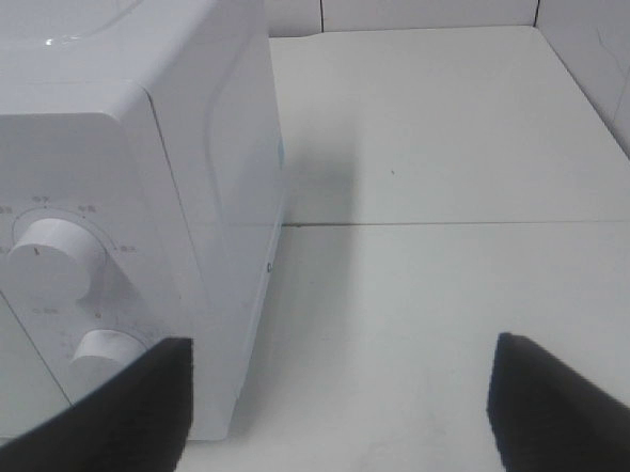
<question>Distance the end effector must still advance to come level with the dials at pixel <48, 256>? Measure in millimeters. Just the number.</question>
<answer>120</answer>
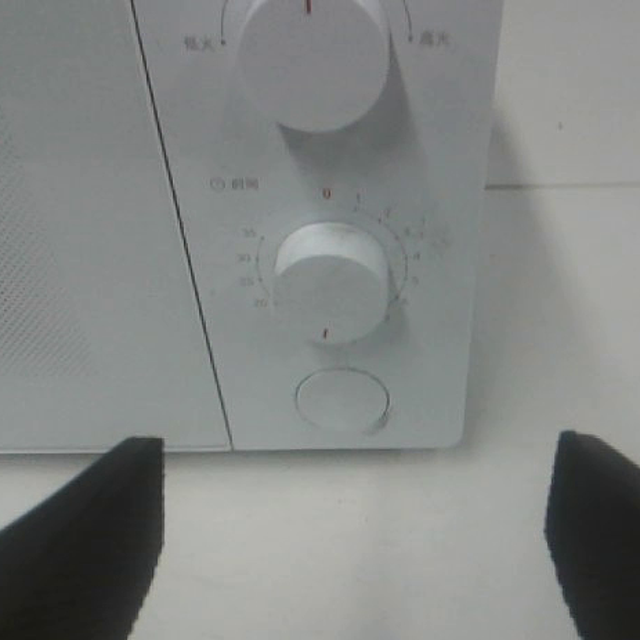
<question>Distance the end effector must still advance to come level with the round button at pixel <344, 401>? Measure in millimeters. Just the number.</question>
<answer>128</answer>
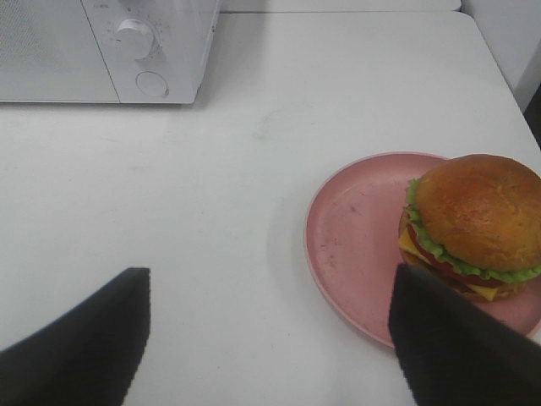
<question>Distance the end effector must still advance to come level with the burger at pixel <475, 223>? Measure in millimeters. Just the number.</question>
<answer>171</answer>
